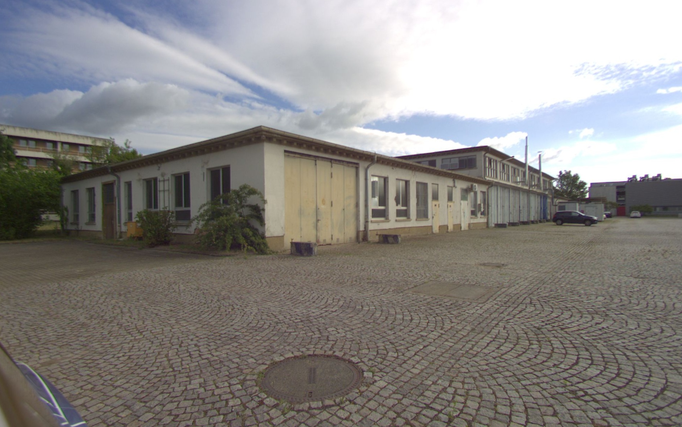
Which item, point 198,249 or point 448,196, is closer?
point 198,249

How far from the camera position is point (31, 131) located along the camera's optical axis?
197 feet

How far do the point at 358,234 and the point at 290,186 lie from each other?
15.8 ft

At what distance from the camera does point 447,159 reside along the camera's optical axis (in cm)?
3563

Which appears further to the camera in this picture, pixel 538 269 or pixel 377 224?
pixel 377 224

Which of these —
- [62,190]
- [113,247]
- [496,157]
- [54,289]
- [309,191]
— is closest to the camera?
[54,289]

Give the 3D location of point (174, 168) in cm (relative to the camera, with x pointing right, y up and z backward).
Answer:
(-763, 201, -1650)

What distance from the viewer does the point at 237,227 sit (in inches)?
518

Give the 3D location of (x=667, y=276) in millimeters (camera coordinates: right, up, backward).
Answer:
(7063, -1317, -7943)

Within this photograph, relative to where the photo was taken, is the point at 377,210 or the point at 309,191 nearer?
the point at 309,191

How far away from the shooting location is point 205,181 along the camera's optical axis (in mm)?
14949

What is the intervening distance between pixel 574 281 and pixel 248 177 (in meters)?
10.3

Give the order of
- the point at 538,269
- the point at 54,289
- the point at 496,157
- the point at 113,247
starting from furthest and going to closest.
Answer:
1. the point at 496,157
2. the point at 113,247
3. the point at 538,269
4. the point at 54,289

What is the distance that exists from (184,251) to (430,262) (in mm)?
8799

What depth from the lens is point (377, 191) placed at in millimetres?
18545

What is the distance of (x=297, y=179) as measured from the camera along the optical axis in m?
14.2

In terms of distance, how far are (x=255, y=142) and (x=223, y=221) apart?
2.97 metres

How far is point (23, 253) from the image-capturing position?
50.2ft

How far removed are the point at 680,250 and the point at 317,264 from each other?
13775mm

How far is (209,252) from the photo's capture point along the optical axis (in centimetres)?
1268

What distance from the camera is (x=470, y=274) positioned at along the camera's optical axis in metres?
8.45

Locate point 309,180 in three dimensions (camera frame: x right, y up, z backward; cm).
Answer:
(-128, 131, -1473)

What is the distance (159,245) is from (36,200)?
1472 cm
